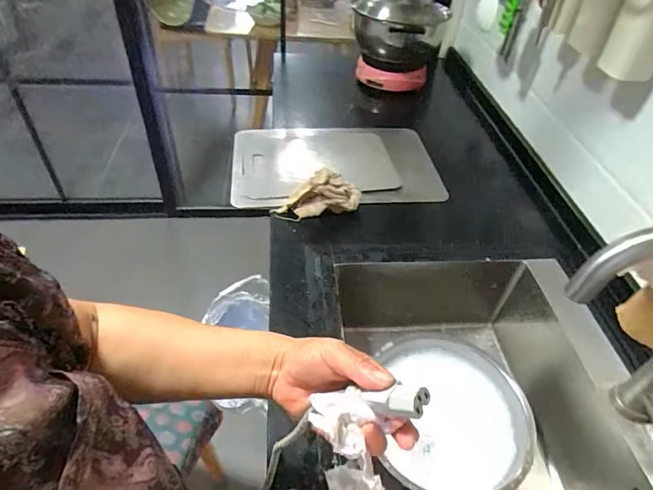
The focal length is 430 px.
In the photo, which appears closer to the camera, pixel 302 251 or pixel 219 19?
pixel 302 251

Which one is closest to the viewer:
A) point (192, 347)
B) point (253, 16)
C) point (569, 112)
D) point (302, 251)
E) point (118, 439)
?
point (118, 439)

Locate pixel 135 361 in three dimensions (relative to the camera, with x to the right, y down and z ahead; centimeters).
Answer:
(-16.1, 9.8, 36.2)

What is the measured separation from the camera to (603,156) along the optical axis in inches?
30.69

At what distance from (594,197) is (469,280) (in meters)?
0.301

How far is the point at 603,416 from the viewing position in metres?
0.608

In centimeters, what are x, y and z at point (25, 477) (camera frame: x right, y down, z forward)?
(-13.7, 10.6, 19.5)

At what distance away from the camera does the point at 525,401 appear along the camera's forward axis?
2.261ft

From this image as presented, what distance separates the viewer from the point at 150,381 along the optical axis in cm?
36.3

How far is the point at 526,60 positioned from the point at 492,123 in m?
0.228

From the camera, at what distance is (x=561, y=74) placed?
864 mm

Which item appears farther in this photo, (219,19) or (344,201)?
(219,19)

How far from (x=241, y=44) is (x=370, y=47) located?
1.050 m

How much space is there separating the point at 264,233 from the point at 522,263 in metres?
1.242

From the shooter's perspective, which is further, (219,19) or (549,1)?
(219,19)

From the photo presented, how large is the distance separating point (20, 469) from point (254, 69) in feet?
7.076

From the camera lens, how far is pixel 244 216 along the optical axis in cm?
183.4

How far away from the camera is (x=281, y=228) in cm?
80.6

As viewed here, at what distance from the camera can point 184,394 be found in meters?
0.373

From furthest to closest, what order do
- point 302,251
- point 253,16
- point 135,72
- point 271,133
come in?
point 253,16, point 135,72, point 271,133, point 302,251

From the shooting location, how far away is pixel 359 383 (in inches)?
12.67

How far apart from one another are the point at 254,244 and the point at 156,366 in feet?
4.992

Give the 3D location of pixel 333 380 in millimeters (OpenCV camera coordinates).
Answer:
(6, 107, 342)
